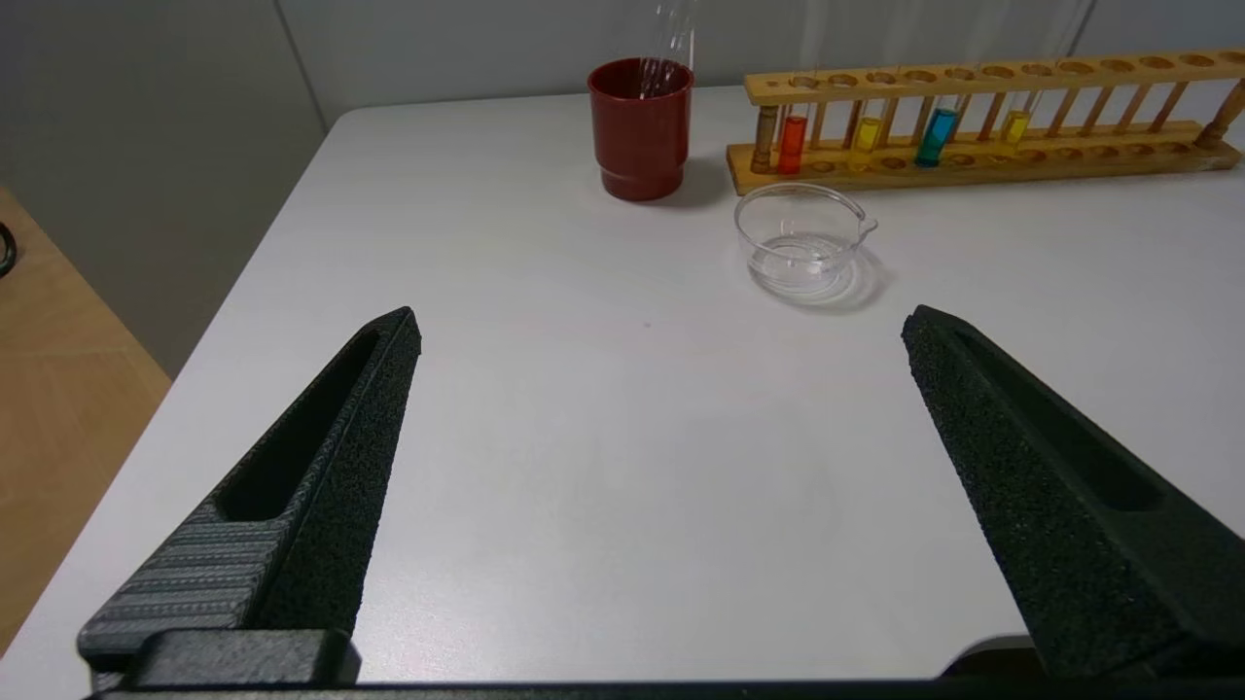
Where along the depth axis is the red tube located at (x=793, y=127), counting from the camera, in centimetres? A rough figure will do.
49 cm

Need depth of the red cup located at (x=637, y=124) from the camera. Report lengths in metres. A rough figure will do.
0.47 m

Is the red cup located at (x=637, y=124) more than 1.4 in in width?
yes

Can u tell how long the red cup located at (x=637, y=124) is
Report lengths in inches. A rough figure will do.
4 in

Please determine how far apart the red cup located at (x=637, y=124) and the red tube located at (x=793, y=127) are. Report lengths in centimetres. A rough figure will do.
13 cm

